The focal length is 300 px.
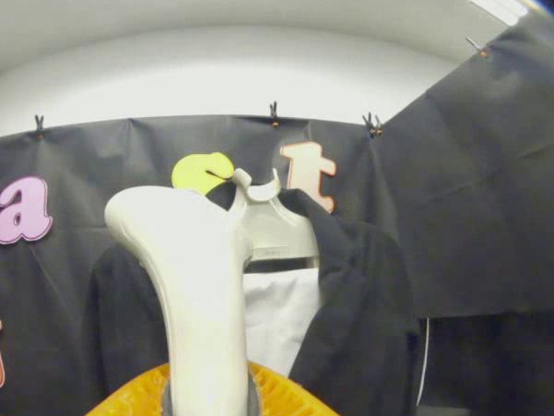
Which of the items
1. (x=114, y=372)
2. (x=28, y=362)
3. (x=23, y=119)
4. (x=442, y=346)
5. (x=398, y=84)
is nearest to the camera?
(x=114, y=372)

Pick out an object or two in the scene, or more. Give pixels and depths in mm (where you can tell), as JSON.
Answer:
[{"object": "pale hanger", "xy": [271, 226]}, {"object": "black jacket", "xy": [364, 323], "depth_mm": 309}, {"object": "garment steamer", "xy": [193, 295]}]

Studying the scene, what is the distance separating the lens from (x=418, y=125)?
825 mm

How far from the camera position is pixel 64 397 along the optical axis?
0.46 metres

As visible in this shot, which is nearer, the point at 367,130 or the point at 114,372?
the point at 114,372

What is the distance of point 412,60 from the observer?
159.0 cm

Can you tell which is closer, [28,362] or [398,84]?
[28,362]

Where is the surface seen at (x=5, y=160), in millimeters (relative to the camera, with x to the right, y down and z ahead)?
(-848, -223, 648)

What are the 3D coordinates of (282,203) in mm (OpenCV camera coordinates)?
(7, -7, 380)

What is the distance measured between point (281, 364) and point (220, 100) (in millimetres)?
1163

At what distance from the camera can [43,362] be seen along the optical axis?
1.597 feet

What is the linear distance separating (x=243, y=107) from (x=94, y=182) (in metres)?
0.62

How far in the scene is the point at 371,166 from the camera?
1043mm

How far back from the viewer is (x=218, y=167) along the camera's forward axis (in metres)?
0.85

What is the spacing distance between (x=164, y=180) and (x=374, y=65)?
142.0cm

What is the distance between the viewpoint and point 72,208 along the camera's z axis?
2.206ft

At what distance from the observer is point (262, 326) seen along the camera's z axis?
283 mm

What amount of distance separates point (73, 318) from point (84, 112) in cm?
93.7
